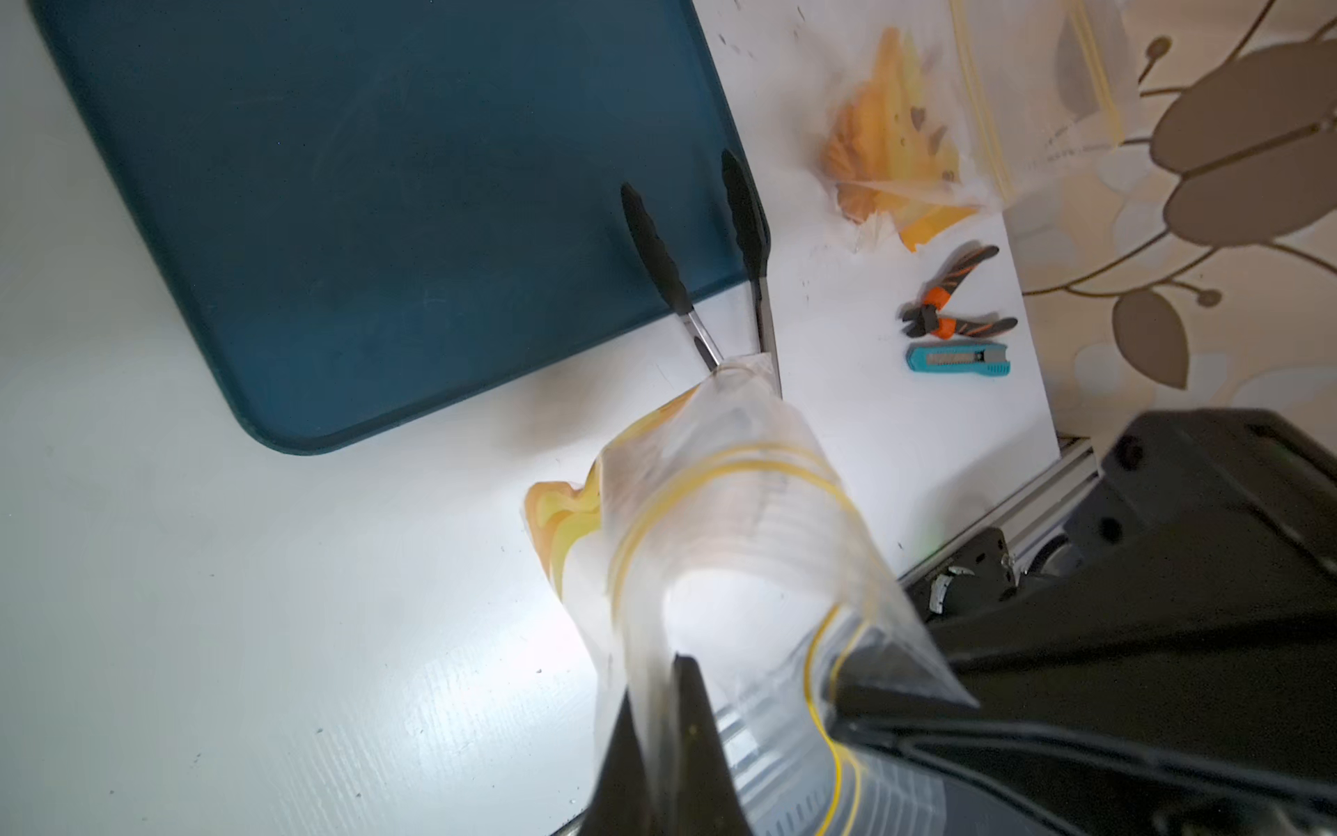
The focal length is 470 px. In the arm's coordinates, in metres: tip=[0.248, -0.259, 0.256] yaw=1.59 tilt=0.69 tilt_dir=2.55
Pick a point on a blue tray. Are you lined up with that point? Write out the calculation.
Blue tray: pixel (363, 217)
Spot straight below the gripper: (512, 526)
Gap right in the image ≈ -0.092 m
Gap up in the image ≈ 0.179 m
Image right, in the arm's axes = (cos(yaw), sin(yaw)) = (cos(1.59), sin(1.59)) = (-0.019, 1.000)
Image up, in the arm's axes = (-sin(yaw), cos(yaw)) = (-1.000, -0.019)
Move = gap right * image right + gap up * image up = -0.092 * (-0.019, 1.000) + 0.179 * (-1.000, -0.019) = (-0.177, -0.095) m
Target = tip + move = (0.248, -0.259) + (-0.177, -0.095) = (0.071, -0.354) m
Length of the move = sqrt((-0.177)^2 + (-0.095)^2) = 0.201 m
Lined up (within 0.02 m)? 0.201 >= 0.02, so no
